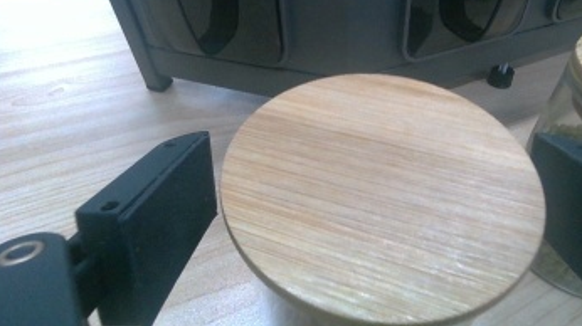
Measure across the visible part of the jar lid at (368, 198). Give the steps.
Physical size ≈ 6.4 cm
Edges: (220, 190), (544, 208)
Size in the image = √((544 − 220)² + (208 − 190)²) = 324 px
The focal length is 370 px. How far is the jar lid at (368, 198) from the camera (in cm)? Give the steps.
Depth = focal length × physical size ÷ size in the image = 370 × 6.4 ÷ 324 = 7.3 cm
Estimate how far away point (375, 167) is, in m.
0.078
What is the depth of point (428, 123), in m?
0.089
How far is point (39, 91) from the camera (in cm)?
23.7
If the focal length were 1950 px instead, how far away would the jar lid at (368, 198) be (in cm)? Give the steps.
Depth = focal length × physical size ÷ size in the image = 1950 × 6.4 ÷ 324 = 38.5 cm
